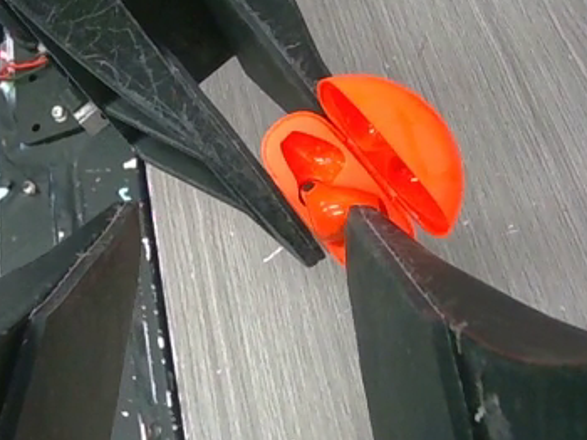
> Relative to my fingertips, how far to the side is the lid at pixel [399, 138]? Answer in m.
0.036 to the right
> Measured only along the gripper's pointing direction, how far away from the fingertips is the lid at pixel [399, 138]? Answer in m. Digits only.
0.014
